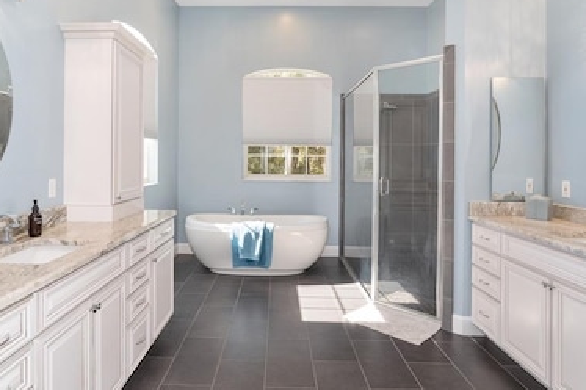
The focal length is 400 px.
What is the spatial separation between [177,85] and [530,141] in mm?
4043

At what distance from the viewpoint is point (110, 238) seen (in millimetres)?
1980

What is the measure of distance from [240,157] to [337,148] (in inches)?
50.9

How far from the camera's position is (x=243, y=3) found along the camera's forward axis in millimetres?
4957

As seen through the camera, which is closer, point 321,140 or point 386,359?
point 386,359

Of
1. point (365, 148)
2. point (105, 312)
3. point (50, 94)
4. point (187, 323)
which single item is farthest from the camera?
point (365, 148)

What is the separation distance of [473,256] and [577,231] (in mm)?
741

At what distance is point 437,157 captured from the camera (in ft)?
10.9

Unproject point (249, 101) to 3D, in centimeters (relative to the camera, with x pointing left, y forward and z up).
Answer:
(59, 517, 127)

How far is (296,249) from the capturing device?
441 centimetres

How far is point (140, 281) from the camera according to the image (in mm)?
2340

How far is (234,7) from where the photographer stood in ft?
16.6

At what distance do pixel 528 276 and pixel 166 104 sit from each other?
3.99 metres

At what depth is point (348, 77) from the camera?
17.1 ft

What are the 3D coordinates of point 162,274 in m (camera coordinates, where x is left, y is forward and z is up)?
(0.91, 2.76, -0.54)

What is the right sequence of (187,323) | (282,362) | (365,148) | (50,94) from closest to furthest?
1. (50,94)
2. (282,362)
3. (187,323)
4. (365,148)

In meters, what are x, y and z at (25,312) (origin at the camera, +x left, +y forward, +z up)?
(0.88, 1.29, -0.38)

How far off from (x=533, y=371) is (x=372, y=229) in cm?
188

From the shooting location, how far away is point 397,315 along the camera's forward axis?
355 centimetres

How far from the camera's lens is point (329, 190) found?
5302 millimetres

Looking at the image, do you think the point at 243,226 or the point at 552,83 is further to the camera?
the point at 243,226

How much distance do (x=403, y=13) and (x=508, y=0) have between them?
2363 mm
